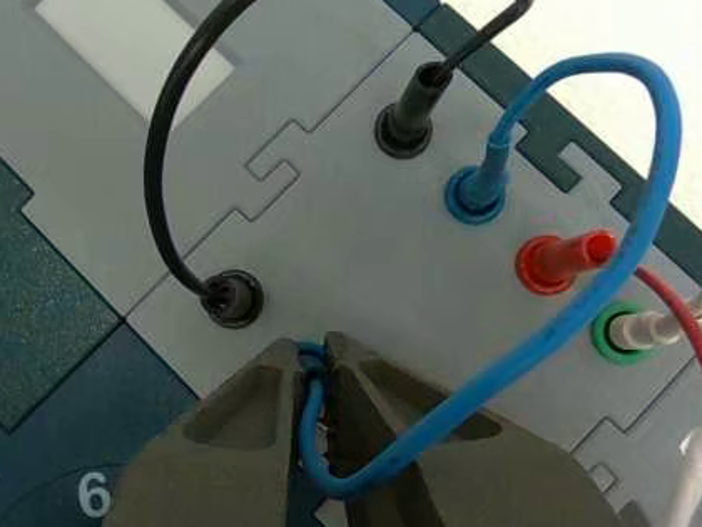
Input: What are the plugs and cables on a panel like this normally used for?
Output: They are normally used to make electrical connections.
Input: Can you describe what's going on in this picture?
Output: A gripper with two dark jaws is holding part of a looped cable above a grey panel made of interlocking pieces. Several coloured plugs with cables attached are pushed into round sockets on the panel. Dark blue-green tiles and a bright pale area show around the panel's edges.
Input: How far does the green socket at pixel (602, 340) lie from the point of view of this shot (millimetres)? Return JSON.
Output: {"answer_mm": 168}
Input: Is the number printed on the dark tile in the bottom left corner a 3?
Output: No, the number printed there is a 6.
